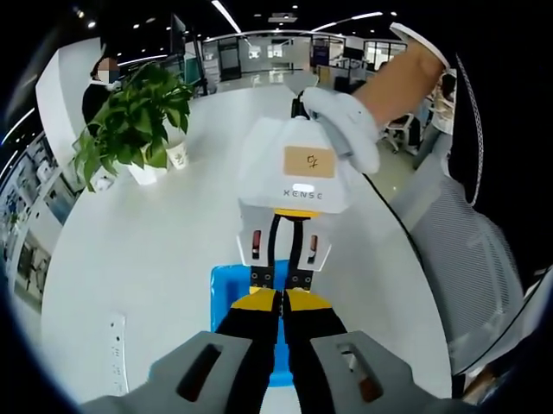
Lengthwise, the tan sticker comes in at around 2.5 centimeters.
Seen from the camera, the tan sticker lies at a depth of 8.5 centimeters.
